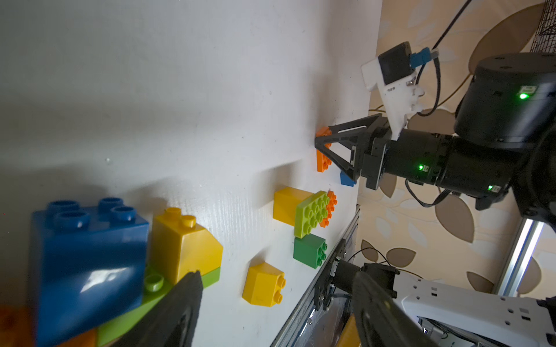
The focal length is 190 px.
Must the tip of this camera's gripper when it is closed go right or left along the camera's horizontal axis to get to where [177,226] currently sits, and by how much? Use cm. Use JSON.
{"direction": "left", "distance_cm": 5.7}

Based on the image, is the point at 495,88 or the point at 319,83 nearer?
the point at 495,88

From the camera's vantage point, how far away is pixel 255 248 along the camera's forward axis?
215 mm

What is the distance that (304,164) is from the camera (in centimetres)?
28.2

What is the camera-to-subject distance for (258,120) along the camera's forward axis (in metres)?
0.183

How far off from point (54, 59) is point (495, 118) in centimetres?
30.5

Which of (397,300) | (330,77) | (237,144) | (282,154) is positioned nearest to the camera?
(237,144)

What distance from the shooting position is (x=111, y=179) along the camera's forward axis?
0.326ft

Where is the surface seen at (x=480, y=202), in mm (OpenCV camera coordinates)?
(226, 31, 215)

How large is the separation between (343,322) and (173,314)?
887 mm

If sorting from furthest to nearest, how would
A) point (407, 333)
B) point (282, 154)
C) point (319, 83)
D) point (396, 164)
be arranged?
point (319, 83) > point (396, 164) > point (282, 154) > point (407, 333)

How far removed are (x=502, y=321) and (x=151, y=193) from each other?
0.496m

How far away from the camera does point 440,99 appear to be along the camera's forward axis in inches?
21.60

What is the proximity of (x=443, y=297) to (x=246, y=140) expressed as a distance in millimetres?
434

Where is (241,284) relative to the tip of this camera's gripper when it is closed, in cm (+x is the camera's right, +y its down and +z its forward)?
(-3.8, 6.0, 10.9)

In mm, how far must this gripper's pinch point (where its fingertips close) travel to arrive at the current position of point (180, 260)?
53

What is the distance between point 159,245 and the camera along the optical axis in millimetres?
113

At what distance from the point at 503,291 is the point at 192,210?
2.798 ft

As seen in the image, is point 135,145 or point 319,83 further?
point 319,83

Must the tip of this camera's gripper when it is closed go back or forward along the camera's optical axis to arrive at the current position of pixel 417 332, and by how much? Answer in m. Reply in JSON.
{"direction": "back", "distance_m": 0.035}

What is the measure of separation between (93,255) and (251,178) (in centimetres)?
12.8

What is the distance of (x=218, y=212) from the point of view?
16.1 centimetres

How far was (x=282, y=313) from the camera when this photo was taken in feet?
0.996

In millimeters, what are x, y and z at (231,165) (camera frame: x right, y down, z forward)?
(-39, -6, 164)

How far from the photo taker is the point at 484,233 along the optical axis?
0.555 m

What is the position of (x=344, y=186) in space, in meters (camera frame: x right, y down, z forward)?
(0.166, 0.031, 0.482)

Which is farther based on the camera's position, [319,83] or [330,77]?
[330,77]
